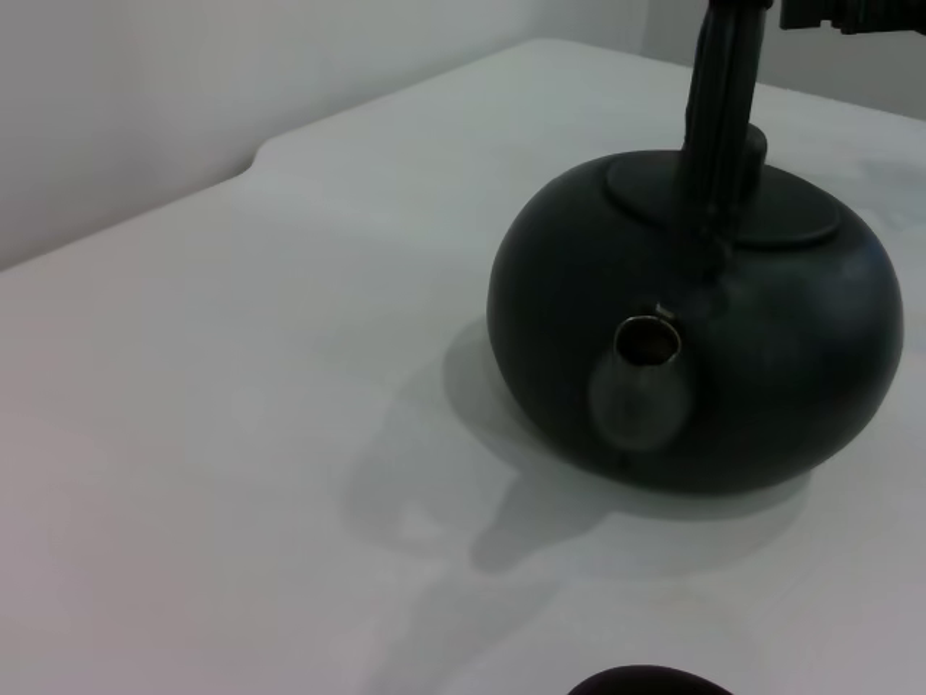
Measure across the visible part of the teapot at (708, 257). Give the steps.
Physical size ≈ 11.5 cm
Endpoints: (495, 355), (836, 200)
Apparent size = √((836 - 495)² + (355 - 200)²) = 375 px
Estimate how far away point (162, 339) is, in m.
0.343
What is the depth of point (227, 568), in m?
0.247
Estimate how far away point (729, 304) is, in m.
0.242
